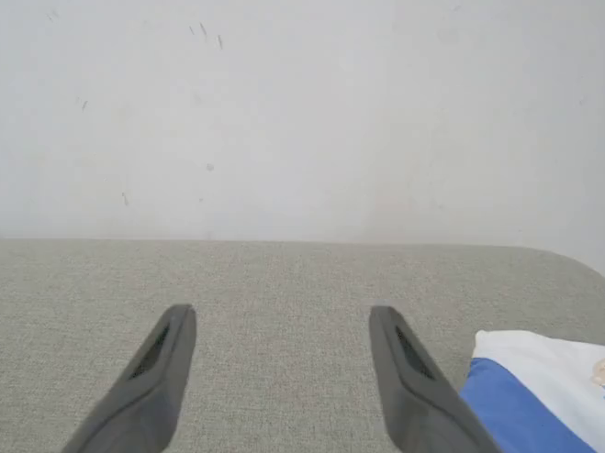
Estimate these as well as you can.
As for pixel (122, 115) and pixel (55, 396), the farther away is pixel (122, 115).
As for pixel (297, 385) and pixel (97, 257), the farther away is pixel (97, 257).
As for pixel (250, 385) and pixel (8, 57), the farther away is pixel (8, 57).
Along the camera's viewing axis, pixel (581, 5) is 20.4 in out.
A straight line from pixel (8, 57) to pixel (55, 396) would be 18.2 in long.
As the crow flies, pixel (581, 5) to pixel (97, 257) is 23.0 in.
